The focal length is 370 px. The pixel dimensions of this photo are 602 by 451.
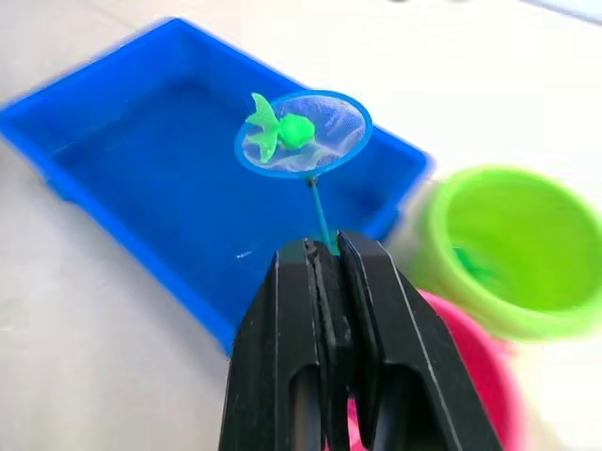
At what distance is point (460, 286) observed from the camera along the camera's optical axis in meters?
0.197

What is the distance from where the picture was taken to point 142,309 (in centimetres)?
26.2

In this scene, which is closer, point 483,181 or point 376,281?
point 376,281

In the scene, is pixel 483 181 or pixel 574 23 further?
pixel 574 23

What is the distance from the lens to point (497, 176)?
0.769 ft

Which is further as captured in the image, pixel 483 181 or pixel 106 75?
pixel 106 75

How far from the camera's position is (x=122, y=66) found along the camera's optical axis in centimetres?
33.7

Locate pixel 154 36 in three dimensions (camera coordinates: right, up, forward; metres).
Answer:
(-0.138, 0.176, 0.344)

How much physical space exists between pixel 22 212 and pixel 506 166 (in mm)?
371

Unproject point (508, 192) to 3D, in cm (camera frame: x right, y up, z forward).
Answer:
(13.7, 2.0, 24.0)

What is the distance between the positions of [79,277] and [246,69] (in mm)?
221

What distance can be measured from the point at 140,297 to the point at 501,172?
0.860 ft

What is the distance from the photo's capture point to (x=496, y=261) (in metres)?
0.265

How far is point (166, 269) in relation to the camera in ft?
0.776

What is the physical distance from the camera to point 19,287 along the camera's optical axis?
0.892 ft

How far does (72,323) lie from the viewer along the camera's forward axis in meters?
0.258

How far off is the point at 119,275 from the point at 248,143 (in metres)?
0.156

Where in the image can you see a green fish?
[283, 130]
